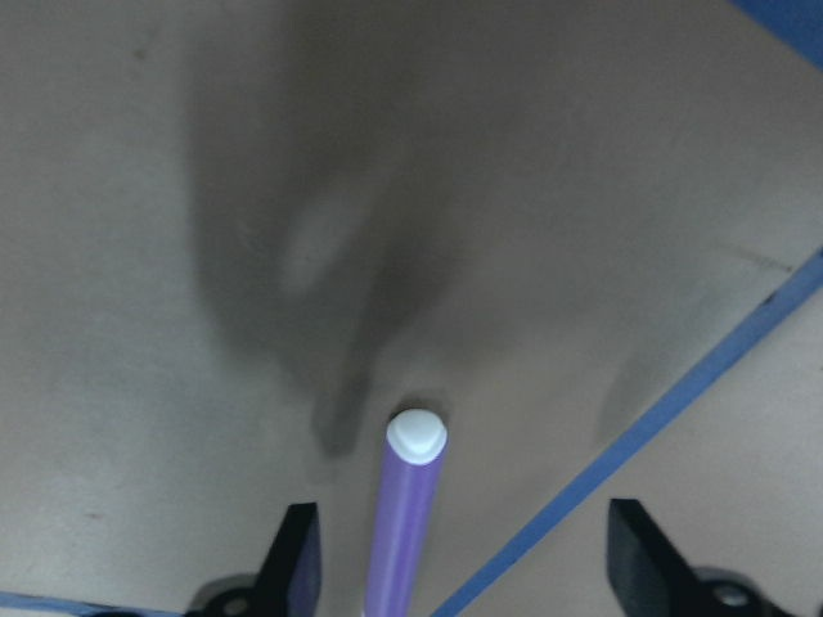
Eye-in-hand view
How far should you strafe to line up with the purple pen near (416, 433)? Reply in plain English. Answer: With respect to the gripper tips, the lateral displacement of the purple pen is 1.2 centimeters to the left.
Camera-to-purple pen range? Reply in plain English. Answer: From where the picture was taken, the purple pen is about 14.8 centimeters away.
Based on the hand-eye camera, up or down to aim at the purple pen? Reply in plain English. Answer: Judging by the wrist camera, the tool tip reaches alignment with the purple pen by moving up.
